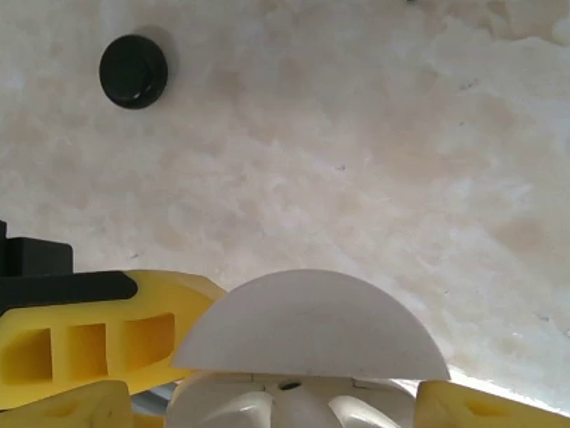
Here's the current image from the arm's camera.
Point (563,168) nearer to the lens than point (64,204)? Reply YES or NO. Answer: YES
How much more distant than point (363,383) is point (19,360)? (in mm) Use a full sentence. Answer: Along the optical axis, point (19,360) lies beyond point (363,383) by 29 millimeters.
Depth reading at point (137,208)? (in mm) Use a full sentence. Answer: Along the camera's viewing axis, point (137,208) is 389 millimeters out.
what depth is point (268,137) at
(in mm) Use a full sentence. Answer: Point (268,137) is at a depth of 348 millimeters.
Determine the distance from point (363,383) to point (137,208). (in mm) Use a full sentence. Answer: The straight-line distance between point (363,383) and point (137,208) is 315 millimeters.
